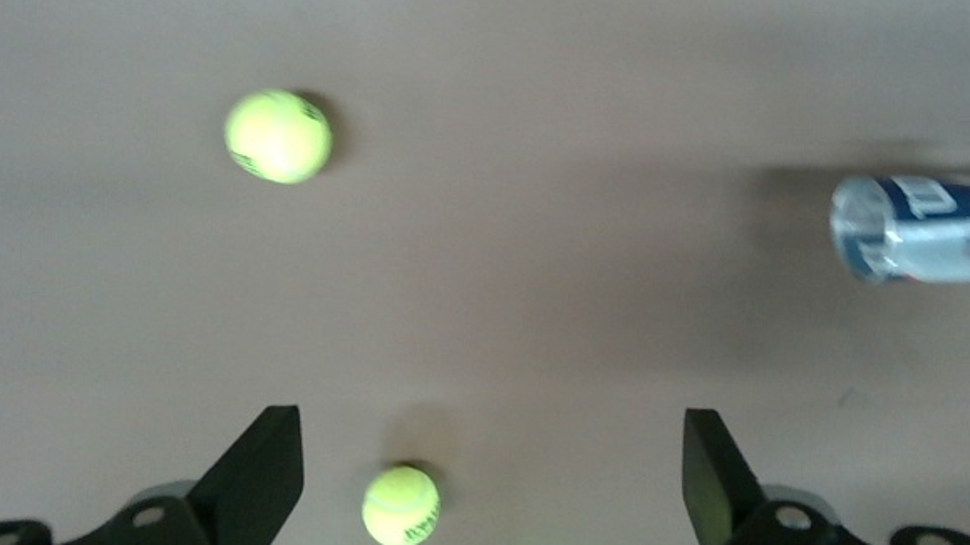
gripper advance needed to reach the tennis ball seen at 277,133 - 310 millimetres
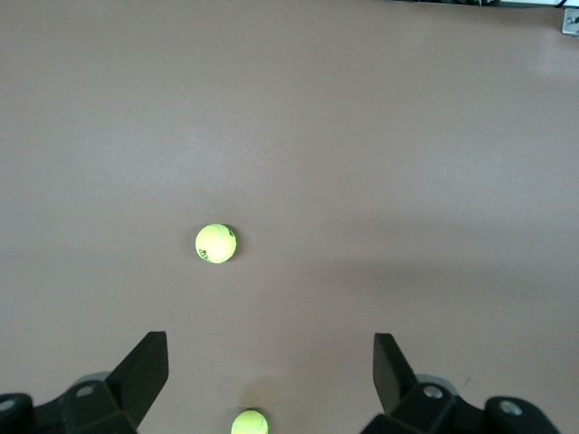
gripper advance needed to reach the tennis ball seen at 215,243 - 423 millimetres
